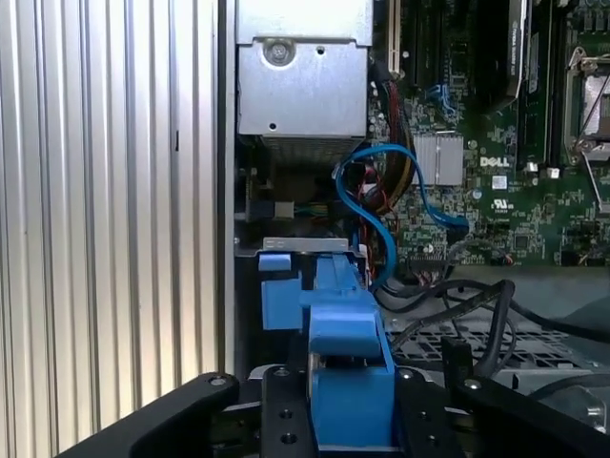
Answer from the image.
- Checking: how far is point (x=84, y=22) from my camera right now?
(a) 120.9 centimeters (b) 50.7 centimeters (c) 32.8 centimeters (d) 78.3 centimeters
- c
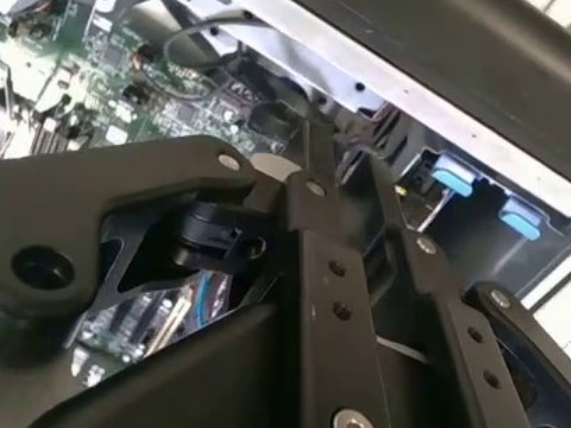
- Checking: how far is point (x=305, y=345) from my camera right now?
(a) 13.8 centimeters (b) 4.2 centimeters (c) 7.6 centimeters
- c
